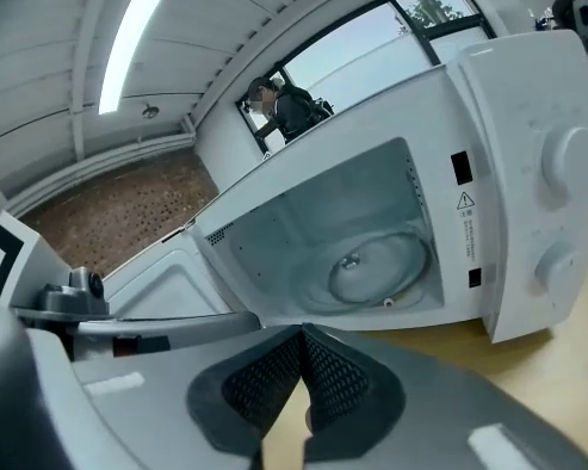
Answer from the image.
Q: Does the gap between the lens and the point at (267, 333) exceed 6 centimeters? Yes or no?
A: yes
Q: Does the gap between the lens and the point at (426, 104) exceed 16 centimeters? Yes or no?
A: no
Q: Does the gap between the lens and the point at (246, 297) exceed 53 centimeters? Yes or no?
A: no
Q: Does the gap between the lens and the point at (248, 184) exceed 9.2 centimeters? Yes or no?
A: yes
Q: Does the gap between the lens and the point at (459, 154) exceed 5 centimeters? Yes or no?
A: yes
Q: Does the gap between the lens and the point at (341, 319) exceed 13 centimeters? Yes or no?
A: yes
